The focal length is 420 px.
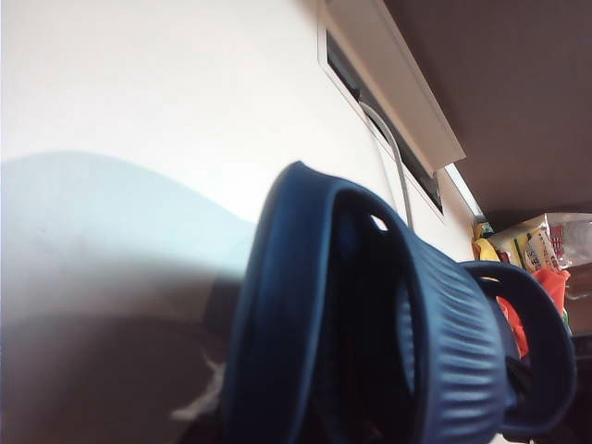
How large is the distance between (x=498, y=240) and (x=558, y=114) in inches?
11.62

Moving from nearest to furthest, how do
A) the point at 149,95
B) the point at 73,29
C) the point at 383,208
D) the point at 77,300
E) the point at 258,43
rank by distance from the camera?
the point at 383,208, the point at 77,300, the point at 73,29, the point at 149,95, the point at 258,43

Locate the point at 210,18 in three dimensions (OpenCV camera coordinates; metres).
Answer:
(-0.059, -0.128, 0.265)

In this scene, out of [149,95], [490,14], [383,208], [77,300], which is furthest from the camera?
[490,14]

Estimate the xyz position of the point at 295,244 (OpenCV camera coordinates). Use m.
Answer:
(-0.002, 0.005, 0.096)

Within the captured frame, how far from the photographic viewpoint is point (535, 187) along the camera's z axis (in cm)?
81.3

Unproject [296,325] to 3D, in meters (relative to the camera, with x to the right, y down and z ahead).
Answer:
(-0.002, 0.021, 0.087)

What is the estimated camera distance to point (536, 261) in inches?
32.77

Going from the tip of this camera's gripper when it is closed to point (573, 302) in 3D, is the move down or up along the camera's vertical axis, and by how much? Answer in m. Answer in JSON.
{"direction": "down", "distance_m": 0.147}

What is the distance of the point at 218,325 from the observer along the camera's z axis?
0.203 meters

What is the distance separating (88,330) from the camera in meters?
0.149

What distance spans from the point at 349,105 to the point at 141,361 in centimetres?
34.9

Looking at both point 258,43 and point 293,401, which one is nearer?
point 293,401

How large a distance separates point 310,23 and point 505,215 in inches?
27.56

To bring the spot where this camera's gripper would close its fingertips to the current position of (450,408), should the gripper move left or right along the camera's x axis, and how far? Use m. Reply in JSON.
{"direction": "right", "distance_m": 0.044}

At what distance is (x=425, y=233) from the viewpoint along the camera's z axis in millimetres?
566

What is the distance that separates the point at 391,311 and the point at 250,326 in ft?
0.148

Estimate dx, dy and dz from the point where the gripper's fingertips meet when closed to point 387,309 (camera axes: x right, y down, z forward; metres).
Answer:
(0.032, -0.014, 0.021)

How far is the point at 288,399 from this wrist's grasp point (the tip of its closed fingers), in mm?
14

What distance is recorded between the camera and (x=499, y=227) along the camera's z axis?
0.953m

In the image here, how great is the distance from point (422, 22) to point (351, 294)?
0.487 metres

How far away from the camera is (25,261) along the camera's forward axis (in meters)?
0.137

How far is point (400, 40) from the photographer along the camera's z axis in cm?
50.4

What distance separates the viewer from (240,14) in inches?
11.83

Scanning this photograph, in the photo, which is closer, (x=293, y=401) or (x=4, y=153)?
(x=293, y=401)

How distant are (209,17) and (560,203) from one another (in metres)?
0.835

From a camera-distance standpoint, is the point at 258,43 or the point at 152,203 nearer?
the point at 152,203
